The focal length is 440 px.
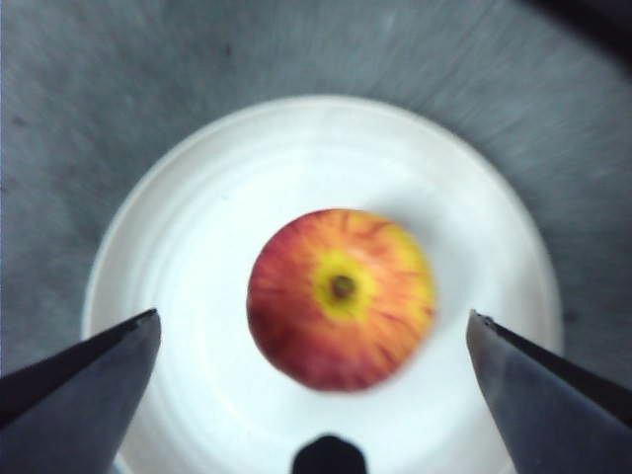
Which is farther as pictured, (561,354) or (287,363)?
(561,354)

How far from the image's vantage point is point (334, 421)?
7.96 inches

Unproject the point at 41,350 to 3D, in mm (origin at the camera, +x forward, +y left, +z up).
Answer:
(225, 142, -58)

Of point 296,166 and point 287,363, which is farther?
point 296,166

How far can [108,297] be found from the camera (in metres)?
0.21

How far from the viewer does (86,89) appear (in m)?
0.24

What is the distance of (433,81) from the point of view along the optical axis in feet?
0.75

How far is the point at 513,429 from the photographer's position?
0.295ft

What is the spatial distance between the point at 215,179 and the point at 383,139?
0.269 feet

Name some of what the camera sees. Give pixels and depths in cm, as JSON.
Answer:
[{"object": "apple", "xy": [341, 297], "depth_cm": 14.3}]

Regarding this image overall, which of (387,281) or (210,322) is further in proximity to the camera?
(210,322)

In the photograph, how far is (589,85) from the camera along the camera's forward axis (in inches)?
8.68

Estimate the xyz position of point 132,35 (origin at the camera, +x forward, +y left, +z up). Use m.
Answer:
(0.246, 0.105, 0.110)

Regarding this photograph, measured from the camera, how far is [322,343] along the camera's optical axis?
143 mm

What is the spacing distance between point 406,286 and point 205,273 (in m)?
0.11

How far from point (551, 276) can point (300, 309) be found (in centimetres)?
13.2

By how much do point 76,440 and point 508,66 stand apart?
0.23m

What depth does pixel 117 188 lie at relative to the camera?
0.769 ft
